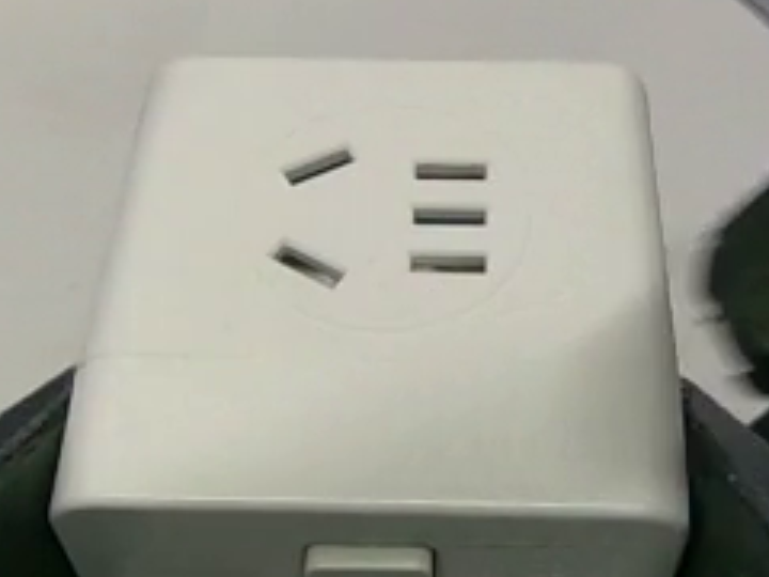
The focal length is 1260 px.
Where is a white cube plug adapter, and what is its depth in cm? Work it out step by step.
Pixel: (370, 488)
Endpoints: (74, 388), (676, 399)
Apparent size = sqrt((676 - 74)**2 + (399 - 388)**2) = 602 px
Actual size ~ 5.7 cm
Distance from the camera = focal length * actual size / apparent size = 1260 * 5.7 / 602 = 11.9 cm
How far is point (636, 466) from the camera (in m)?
0.112
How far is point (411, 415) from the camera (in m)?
0.115
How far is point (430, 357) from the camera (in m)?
0.119
